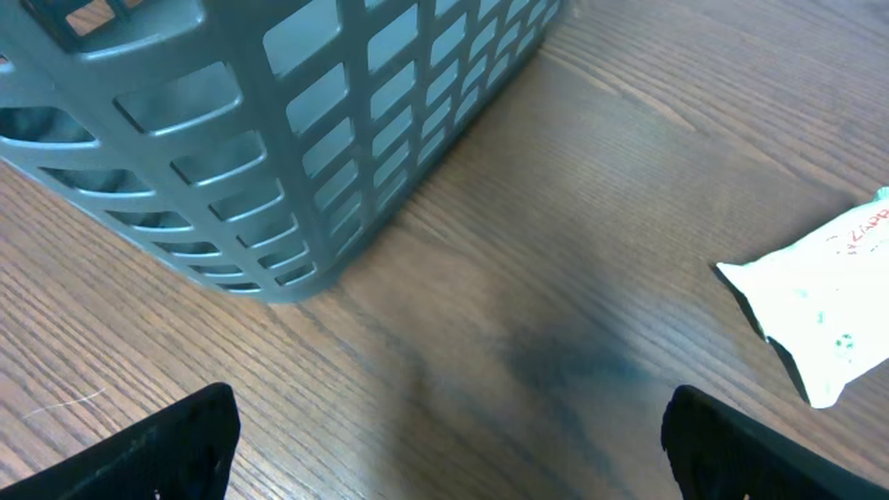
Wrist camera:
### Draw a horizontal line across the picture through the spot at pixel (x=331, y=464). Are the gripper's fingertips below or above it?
Above

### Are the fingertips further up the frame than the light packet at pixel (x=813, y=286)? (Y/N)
N

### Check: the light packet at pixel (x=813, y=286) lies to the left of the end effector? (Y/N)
N

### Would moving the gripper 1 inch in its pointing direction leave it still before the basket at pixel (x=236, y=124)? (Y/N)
Y

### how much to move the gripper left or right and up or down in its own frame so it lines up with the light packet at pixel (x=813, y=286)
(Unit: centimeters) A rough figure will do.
20 centimeters to the right and 5 centimeters down

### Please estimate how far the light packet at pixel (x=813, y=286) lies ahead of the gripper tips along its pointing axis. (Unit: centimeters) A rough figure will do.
Approximately 14 centimeters

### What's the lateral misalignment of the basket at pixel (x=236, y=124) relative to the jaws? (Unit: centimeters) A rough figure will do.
5 centimeters to the left

